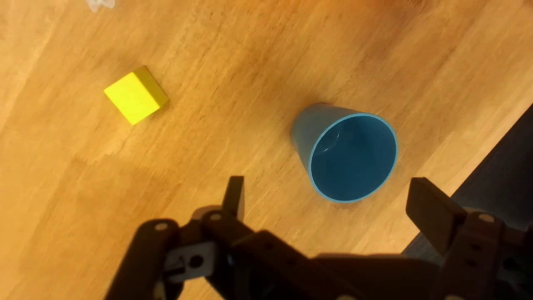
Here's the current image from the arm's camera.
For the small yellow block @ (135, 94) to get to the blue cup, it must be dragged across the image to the right.
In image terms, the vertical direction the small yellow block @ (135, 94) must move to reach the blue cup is down.
